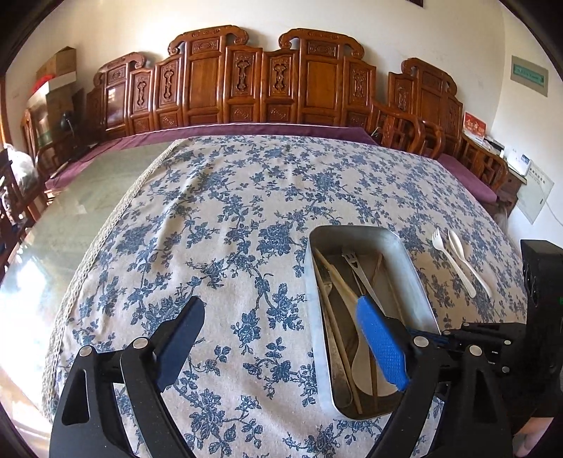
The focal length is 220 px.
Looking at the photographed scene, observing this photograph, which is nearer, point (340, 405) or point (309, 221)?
point (340, 405)

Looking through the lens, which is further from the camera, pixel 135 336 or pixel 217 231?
pixel 217 231

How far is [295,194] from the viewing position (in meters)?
0.389

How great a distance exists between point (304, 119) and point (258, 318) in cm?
124.3

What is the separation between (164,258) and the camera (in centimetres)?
27.2

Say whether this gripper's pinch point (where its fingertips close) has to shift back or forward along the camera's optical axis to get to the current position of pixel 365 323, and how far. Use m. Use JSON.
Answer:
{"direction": "back", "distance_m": 0.027}

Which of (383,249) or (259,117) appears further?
(259,117)

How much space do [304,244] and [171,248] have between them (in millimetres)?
194

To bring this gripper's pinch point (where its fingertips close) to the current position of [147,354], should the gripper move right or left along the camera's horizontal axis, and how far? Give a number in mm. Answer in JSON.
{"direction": "left", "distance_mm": 53}

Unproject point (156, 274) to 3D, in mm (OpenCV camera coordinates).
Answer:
(-167, 46, 251)

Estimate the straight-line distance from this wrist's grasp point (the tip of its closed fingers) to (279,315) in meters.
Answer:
0.110

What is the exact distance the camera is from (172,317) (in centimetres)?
21.5

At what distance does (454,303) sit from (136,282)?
0.453m

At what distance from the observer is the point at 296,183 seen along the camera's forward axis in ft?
1.387

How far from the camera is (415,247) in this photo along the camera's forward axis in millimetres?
314

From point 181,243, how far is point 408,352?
0.304 meters

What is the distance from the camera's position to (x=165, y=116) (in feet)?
3.565

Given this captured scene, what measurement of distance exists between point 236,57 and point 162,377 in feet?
4.739

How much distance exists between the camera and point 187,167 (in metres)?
0.465

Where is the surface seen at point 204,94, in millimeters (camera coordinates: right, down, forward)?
(-469, -884, 1043)

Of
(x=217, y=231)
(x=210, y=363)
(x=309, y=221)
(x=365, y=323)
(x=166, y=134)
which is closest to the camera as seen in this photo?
(x=365, y=323)

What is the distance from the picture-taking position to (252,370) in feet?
0.595

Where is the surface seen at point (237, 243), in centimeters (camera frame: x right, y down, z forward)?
(-6.2, 0.5, 30.1)

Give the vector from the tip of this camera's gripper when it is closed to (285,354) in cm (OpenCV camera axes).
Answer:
(0.5, 8.1, 6.6)

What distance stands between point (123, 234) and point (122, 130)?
1.399 meters

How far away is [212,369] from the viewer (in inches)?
7.02

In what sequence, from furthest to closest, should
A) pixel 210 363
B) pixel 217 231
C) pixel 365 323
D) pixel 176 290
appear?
pixel 217 231, pixel 176 290, pixel 210 363, pixel 365 323
